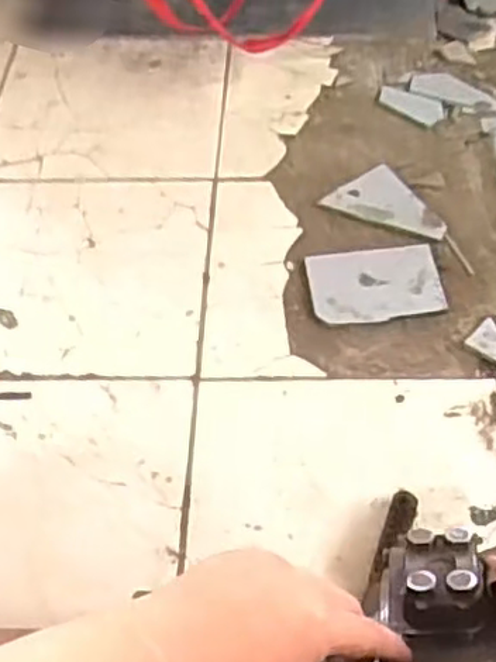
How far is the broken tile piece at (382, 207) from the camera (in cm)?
129.3
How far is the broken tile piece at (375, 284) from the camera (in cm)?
120.1
